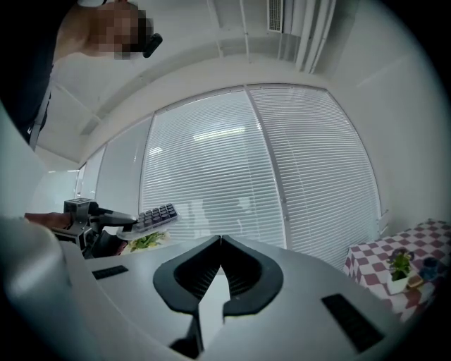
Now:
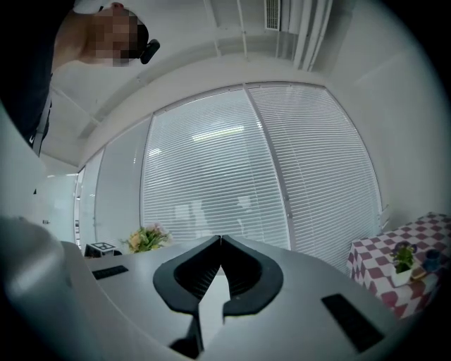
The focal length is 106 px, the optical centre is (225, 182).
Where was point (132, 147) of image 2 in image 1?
[133, 146]
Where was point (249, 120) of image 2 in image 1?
[249, 122]
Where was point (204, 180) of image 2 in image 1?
[203, 180]
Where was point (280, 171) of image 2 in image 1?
[278, 173]
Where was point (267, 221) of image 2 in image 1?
[264, 223]
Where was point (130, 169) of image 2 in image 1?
[131, 167]
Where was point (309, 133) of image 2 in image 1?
[308, 136]
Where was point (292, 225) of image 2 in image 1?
[288, 228]
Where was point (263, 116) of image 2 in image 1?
[263, 118]
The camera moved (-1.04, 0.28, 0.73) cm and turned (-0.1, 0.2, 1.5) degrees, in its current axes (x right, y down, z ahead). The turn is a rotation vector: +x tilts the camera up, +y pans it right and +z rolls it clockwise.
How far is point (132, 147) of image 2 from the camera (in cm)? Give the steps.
In image 1: (133, 146)
Lens distortion: too large to triangulate
Depth by eye ~ 89.9 cm
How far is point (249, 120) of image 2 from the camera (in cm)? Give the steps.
In image 1: (249, 122)
Lens distortion: too large to triangulate
Depth by eye ~ 74.7 cm
